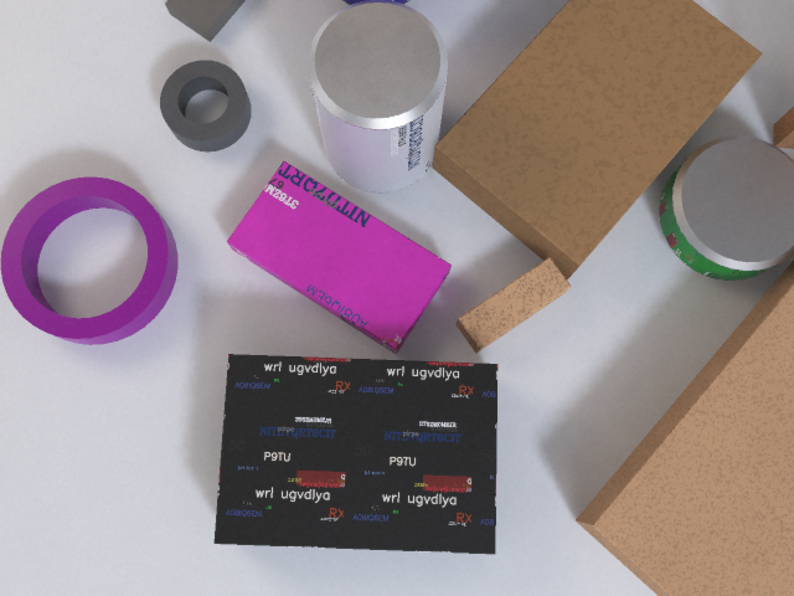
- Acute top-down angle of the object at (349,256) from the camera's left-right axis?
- 33°
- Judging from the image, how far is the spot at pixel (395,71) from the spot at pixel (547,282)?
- 6 inches
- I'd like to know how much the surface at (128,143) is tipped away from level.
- 0°
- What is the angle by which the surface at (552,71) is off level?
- 0°
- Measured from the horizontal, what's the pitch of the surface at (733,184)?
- 0°
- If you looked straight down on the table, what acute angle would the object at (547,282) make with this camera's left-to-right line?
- 34°
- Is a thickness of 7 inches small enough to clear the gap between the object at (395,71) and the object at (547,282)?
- no
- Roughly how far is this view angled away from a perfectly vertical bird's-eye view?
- 12°
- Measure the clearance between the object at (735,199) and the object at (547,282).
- 3 inches
